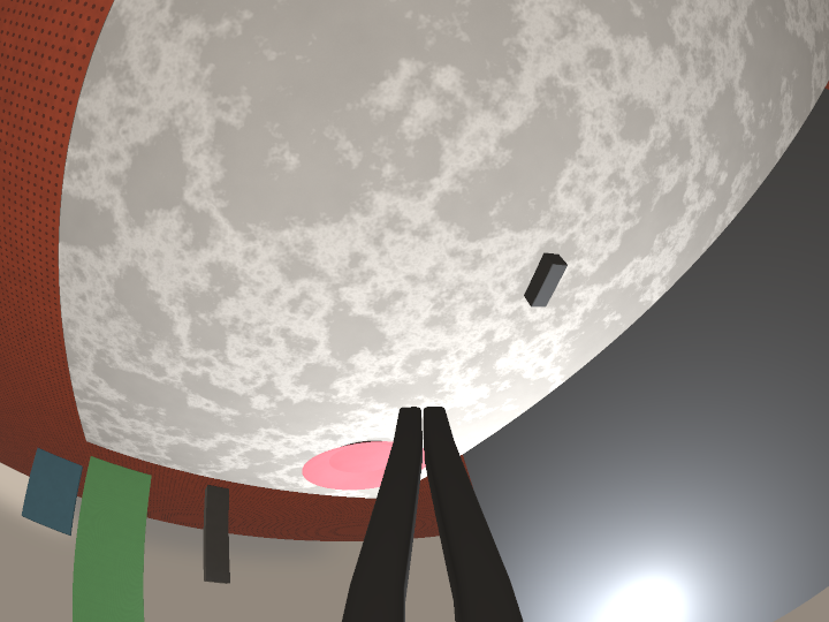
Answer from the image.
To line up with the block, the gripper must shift right.
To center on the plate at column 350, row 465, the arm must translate left.
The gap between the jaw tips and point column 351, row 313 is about 15.3 cm.
